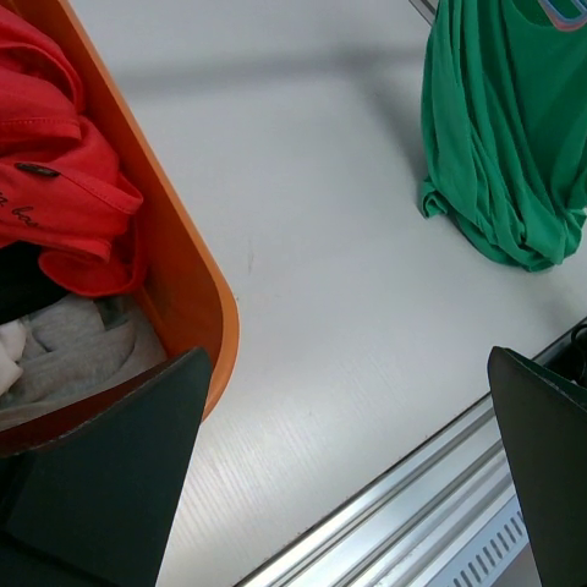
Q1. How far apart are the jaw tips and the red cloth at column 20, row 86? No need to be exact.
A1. 0.24 m

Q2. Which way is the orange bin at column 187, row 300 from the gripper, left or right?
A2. left

